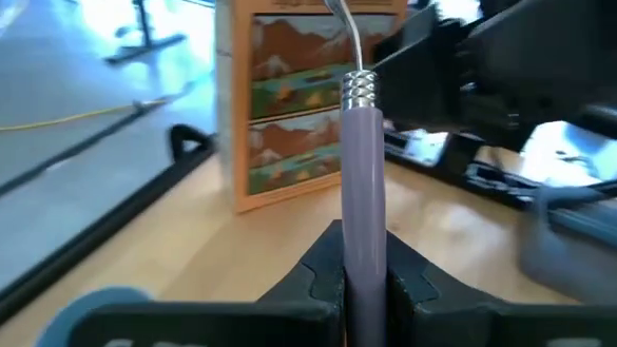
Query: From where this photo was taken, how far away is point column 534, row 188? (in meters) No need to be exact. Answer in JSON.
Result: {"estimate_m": 0.55}
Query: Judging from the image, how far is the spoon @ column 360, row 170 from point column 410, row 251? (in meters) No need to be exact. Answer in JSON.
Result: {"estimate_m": 0.02}
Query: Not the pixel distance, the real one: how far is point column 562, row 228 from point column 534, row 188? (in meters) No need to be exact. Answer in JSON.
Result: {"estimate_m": 0.08}
